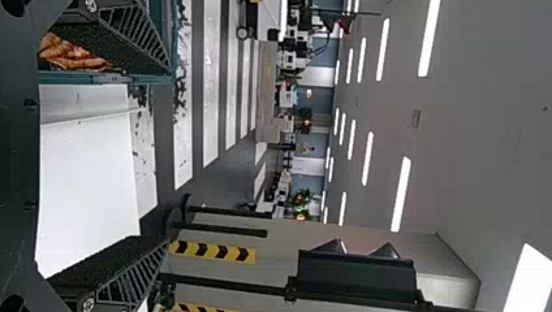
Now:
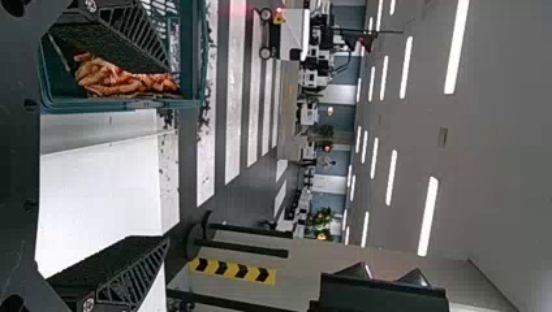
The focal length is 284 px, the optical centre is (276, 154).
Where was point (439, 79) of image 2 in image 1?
[414, 62]
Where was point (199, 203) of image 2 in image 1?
[177, 186]
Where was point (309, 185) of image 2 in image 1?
[288, 167]
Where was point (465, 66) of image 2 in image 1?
[438, 50]
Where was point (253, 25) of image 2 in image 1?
[229, 4]
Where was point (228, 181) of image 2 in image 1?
[206, 164]
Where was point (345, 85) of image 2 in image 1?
[324, 67]
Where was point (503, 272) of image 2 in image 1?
[465, 243]
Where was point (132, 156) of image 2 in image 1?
[103, 135]
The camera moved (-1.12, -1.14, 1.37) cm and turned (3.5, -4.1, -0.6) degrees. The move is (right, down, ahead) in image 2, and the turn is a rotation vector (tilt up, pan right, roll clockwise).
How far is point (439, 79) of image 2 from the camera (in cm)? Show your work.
In image 1: (414, 62)
Lens distortion: small
Without the rotation = (414, 62) rotated by (-3.5, 4.1, 0.6) degrees = (438, 79)
Shift in x = 438 - 439 = -1 px, too small to triangulate
Estimated depth ≈ 414.7 cm
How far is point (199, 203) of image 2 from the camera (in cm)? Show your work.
In image 1: (177, 186)
Lens distortion: small
Without the rotation = (177, 186) rotated by (-3.5, 4.1, 0.6) degrees = (198, 202)
Shift in x = 198 - 199 = -1 px, too small to triangulate
Estimated depth ≈ 271.2 cm
